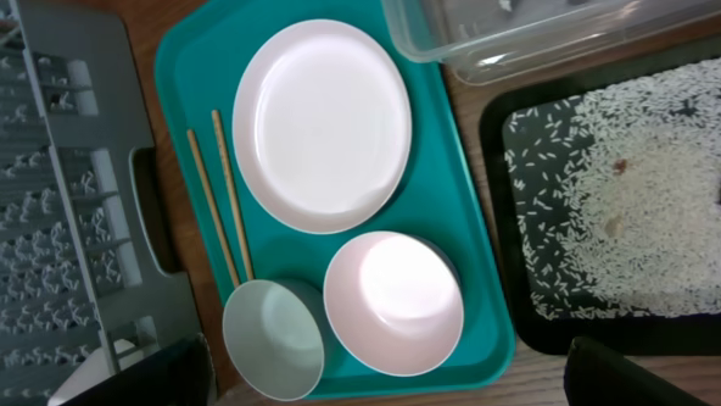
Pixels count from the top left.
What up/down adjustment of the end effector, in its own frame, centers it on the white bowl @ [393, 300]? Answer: 14.8 centimeters down
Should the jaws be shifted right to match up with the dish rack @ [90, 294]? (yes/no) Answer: no
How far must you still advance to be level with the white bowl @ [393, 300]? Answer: 21.9 centimeters
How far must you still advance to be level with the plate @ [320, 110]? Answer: 29.7 centimeters
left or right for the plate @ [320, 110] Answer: left
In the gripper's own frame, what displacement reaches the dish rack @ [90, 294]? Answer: 29.7 centimeters left / 16.5 centimeters down / 24.7 centimeters forward
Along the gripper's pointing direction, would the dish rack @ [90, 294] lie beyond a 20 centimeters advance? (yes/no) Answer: yes
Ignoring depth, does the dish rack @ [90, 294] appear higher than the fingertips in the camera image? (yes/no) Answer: yes
